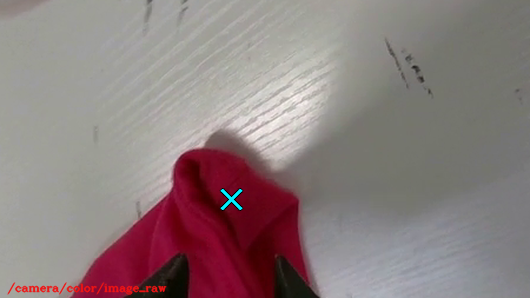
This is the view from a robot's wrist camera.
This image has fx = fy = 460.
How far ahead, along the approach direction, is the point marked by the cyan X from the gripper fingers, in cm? About 2.8cm
